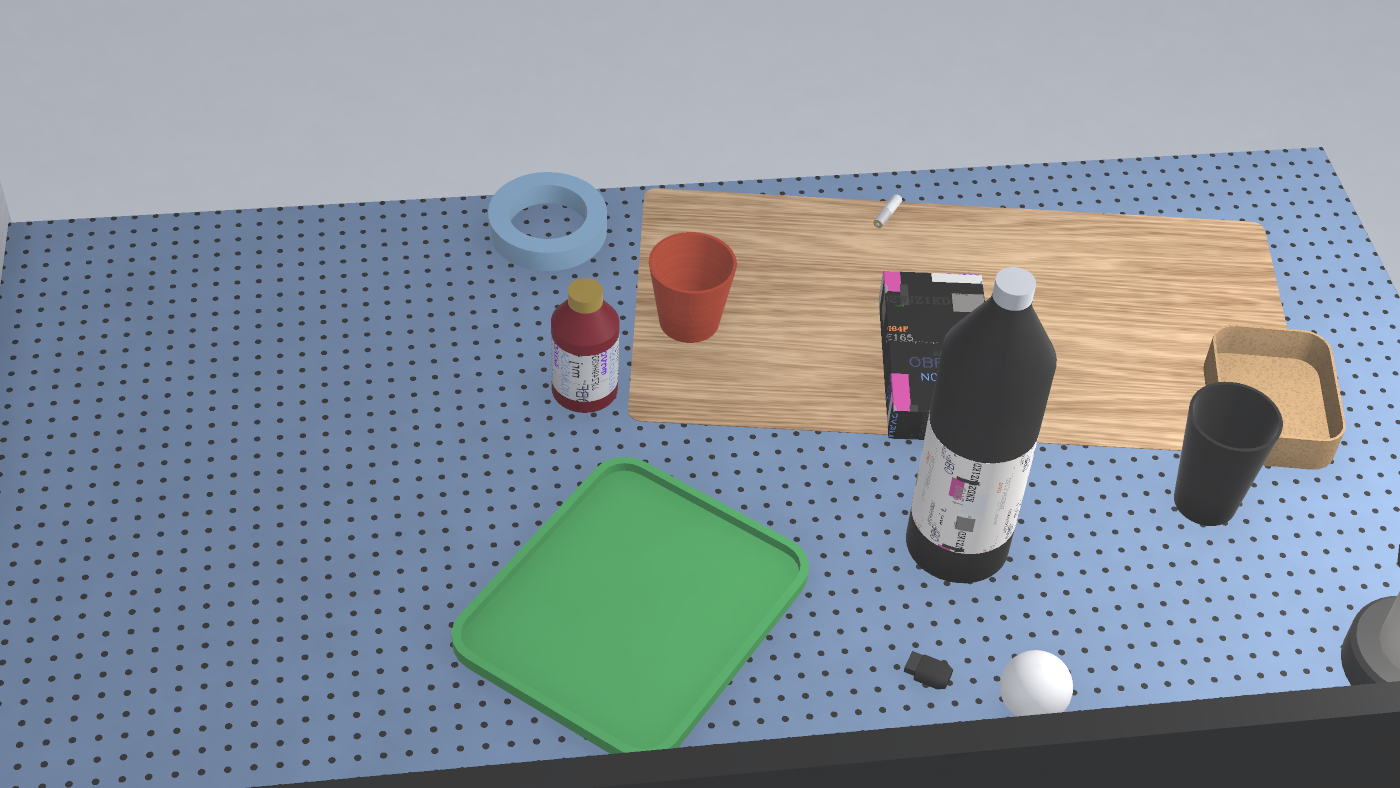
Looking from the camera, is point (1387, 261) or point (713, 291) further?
point (1387, 261)

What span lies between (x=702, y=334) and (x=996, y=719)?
78.7cm

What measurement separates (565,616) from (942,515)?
317 mm

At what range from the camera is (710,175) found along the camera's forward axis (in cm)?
326.4

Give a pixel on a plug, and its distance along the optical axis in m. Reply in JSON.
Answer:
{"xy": [928, 670], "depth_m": 1.633}

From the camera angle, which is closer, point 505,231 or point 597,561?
point 597,561

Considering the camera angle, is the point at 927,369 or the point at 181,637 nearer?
the point at 181,637

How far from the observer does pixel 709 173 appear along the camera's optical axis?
3267 mm

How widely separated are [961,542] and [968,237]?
427mm

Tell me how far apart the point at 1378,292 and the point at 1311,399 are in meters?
0.17

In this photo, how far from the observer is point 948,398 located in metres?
1.57

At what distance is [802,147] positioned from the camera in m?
3.32

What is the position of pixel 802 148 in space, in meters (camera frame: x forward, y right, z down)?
(3.318, 0.166, -0.398)

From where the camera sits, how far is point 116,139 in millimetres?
3256

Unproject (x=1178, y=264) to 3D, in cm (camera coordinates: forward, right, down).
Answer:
(198.1, 46.4, -12.5)

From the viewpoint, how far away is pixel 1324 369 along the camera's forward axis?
1869mm

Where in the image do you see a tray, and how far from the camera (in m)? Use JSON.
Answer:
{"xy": [631, 608], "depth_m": 1.673}

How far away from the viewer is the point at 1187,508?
5.771ft

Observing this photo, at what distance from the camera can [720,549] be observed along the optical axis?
1.72 metres
